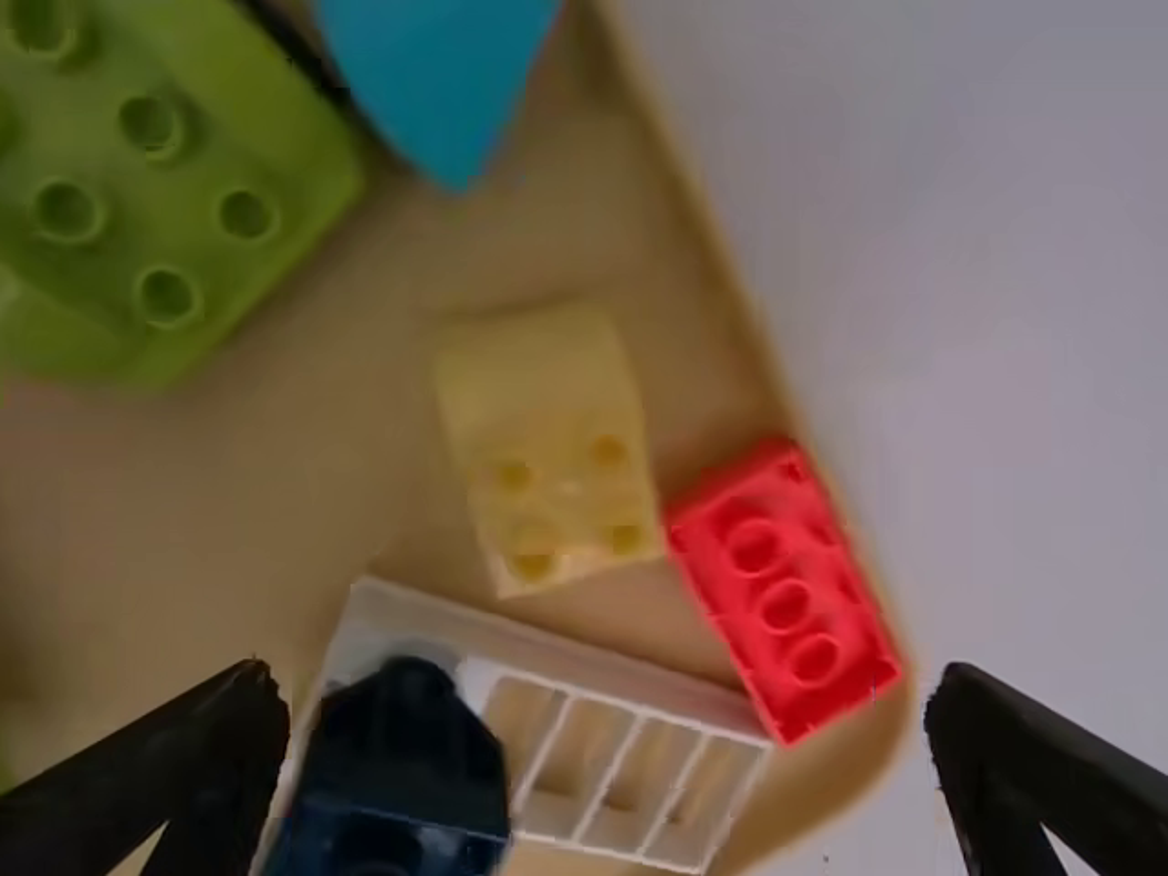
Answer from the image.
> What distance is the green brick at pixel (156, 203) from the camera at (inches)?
It's roughly 4.0 in from the lens.
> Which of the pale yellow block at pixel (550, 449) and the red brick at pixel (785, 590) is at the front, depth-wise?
Looks like the pale yellow block.
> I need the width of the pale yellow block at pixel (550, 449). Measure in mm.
Best guess: 36 mm.
